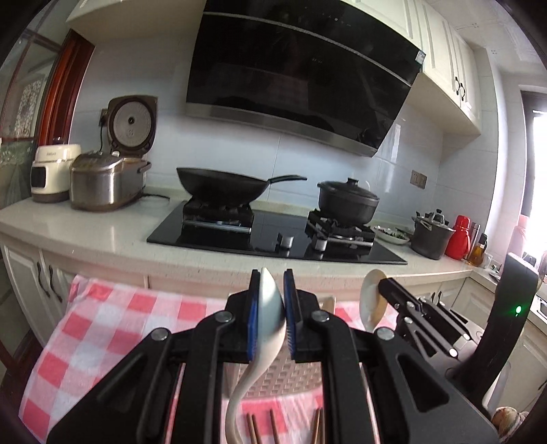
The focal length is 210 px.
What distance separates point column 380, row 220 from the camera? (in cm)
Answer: 118.5
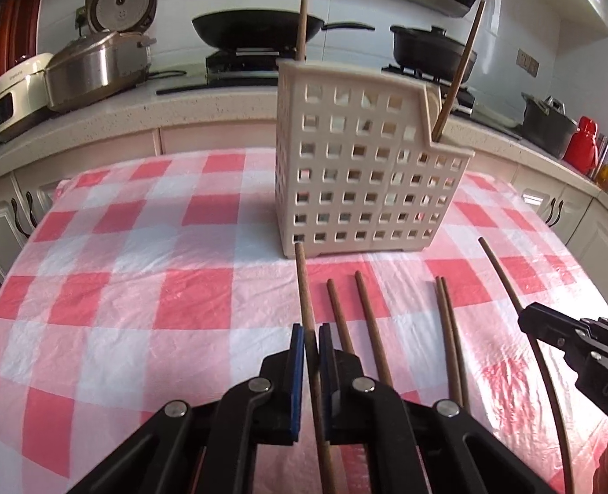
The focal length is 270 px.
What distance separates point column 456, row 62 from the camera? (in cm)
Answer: 47.6
